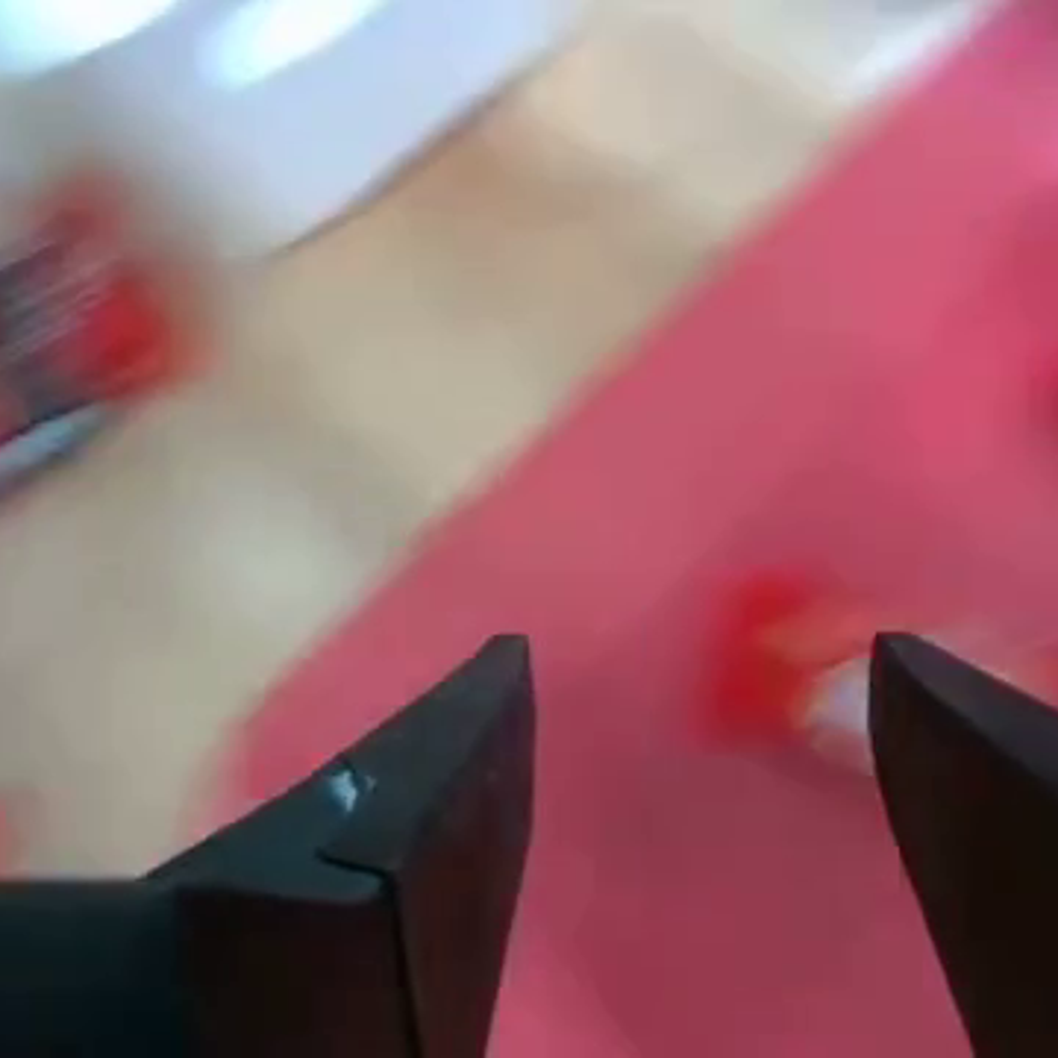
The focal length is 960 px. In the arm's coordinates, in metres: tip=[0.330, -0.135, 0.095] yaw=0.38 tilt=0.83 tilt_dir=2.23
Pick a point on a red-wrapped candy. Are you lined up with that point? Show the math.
Red-wrapped candy: pixel (803, 662)
Where the gripper would land if lowered straight down: (823, 805)
Offset right in the picture ≈ -0.002 m
Offset up in the picture ≈ 0.029 m
Picture right, in the arm's axes = (cos(yaw), sin(yaw)) = (cos(0.38), sin(0.38)) = (0.929, 0.371)
Picture up, in the arm's axes = (-sin(yaw), cos(yaw)) = (-0.371, 0.929)
Move = offset right × picture right + offset up × picture up = -0.002 × (0.929, 0.371) + 0.029 × (-0.371, 0.929) = (-0.013, 0.026) m
Goal = tip + move = (0.330, -0.135) + (-0.013, 0.026) = (0.317, -0.109) m
Distance to move = √((-0.013)² + 0.026²) = 0.029 m
Lined up (within 0.02 m)? 0.029 ≥ 0.02, so no
